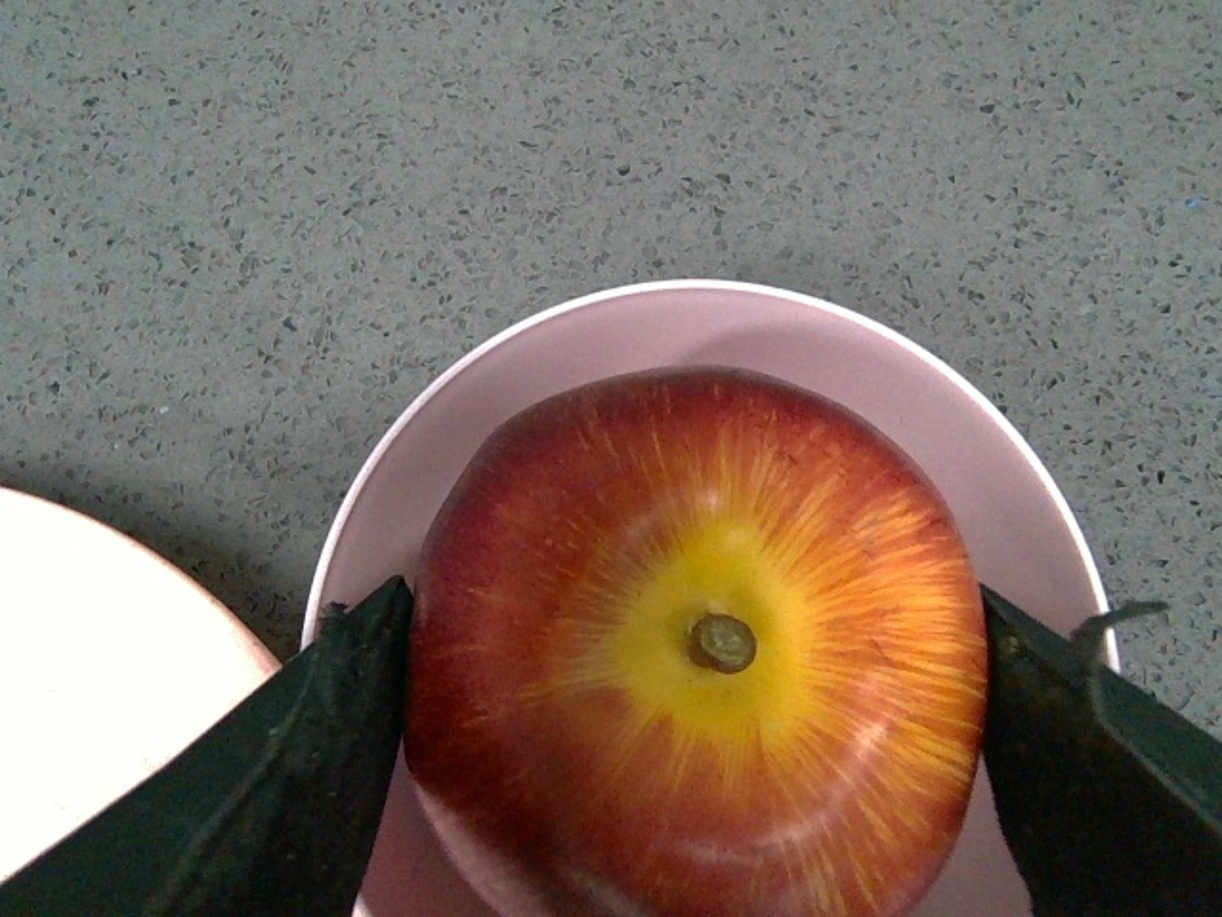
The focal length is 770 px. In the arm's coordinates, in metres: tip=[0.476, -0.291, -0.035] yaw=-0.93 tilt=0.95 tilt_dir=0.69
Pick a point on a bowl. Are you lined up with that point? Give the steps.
Bowl: at (1024, 539)
Where the gripper would land if lowered vertically: (686, 609)
Gap right in the image ~ 0.052 m
Gap up in the image ~ 0.013 m
Image right, in the arm's axes = (cos(yaw), sin(yaw)) = (cos(-0.93), sin(-0.93)) = (0.598, -0.802)
Image up, in the arm's axes = (-sin(yaw), cos(yaw)) = (0.802, 0.598)
Move = gap right * image right + gap up * image up = 0.052 * (0.598, -0.802) + 0.013 * (0.802, 0.598) = (0.042, -0.034) m
Target = tip + move = (0.476, -0.291) + (0.042, -0.034) = (0.518, -0.325) m
Distance to move = sqrt(0.042**2 + (-0.034)**2) = 0.054 m
Lined up (within 0.02 m)? 0.054 >= 0.02, so no
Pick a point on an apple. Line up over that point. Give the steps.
Apple: at (697, 686)
Where the gripper would land if lowered vertically: (686, 609)
Gap right in the image ~ 0.000 m
Gap up in the image ~ -0.014 m
Image right, in the arm's axes = (cos(yaw), sin(yaw)) = (cos(-0.93), sin(-0.93)) = (0.598, -0.802)
Image up, in the arm's axes = (-sin(yaw), cos(yaw)) = (0.802, 0.598)
Move = gap right * image right + gap up * image up = 0.000 * (0.598, -0.802) + (-0.014) * (0.802, 0.598) = (-0.011, -0.008) m
Target = tip + move = (0.476, -0.291) + (-0.011, -0.008) = (0.465, -0.299) m
Distance to move = sqrt((-0.011)**2 + (-0.008)**2) = 0.014 m
Already lined up (within 0.02 m)? 0.014 < 0.02, so yes
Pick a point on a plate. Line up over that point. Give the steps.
Plate: at (125, 660)
Where the gripper would land if lowered vertically: (686, 609)
Gap right in the image ~ -0.099 m
Gap up in the image ~ -0.002 m
Image right, in the arm's axes = (cos(yaw), sin(yaw)) = (cos(-0.93), sin(-0.93)) = (0.598, -0.802)
Image up, in the arm's axes = (-sin(yaw), cos(yaw)) = (0.802, 0.598)
Move = gap right * image right + gap up * image up = -0.099 * (0.598, -0.802) + (-0.002) * (0.802, 0.598) = (-0.061, 0.078) m
Target = tip + move = (0.476, -0.291) + (-0.061, 0.078) = (0.415, -0.213) m
Distance to move = sqrt((-0.061)**2 + 0.078**2) = 0.099 m
Already lined up (within 0.02 m)? 0.099 >= 0.02, so no
